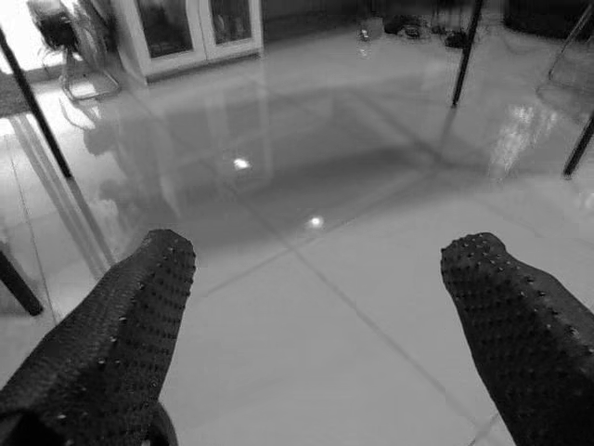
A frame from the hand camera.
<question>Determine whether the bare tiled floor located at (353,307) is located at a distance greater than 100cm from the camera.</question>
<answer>Nope</answer>
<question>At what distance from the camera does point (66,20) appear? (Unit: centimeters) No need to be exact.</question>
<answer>145cm</answer>
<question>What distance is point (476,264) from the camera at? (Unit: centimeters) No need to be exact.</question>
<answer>9cm</answer>
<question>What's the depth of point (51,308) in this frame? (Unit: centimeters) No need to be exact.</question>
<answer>82cm</answer>
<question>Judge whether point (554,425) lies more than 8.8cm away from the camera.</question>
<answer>Nope</answer>
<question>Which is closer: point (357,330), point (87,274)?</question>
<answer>Point (357,330)</answer>
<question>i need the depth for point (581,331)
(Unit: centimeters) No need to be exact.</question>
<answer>6cm</answer>
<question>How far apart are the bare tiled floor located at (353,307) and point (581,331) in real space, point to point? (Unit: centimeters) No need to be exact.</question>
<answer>77cm</answer>
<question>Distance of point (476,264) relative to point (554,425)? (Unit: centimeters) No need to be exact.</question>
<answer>3cm</answer>
